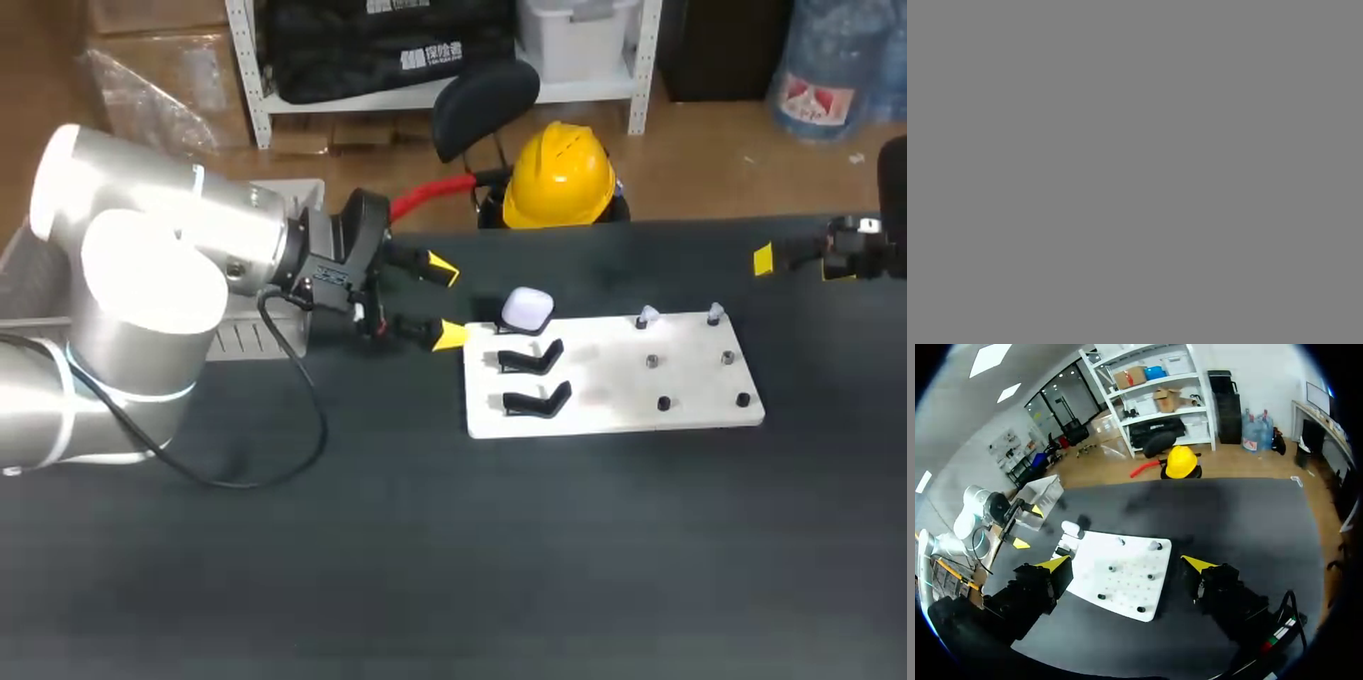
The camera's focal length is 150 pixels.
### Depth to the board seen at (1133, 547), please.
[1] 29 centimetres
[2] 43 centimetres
[1]

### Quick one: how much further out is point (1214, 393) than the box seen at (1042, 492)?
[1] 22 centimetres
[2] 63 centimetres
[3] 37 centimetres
[2]

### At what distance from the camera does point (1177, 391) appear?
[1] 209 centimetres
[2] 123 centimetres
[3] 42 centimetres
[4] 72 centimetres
[2]

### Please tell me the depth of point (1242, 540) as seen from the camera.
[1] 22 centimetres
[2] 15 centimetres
[1]

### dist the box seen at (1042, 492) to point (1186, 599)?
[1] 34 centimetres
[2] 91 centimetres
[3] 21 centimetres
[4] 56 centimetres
[4]

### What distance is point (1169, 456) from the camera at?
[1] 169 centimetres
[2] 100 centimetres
[2]

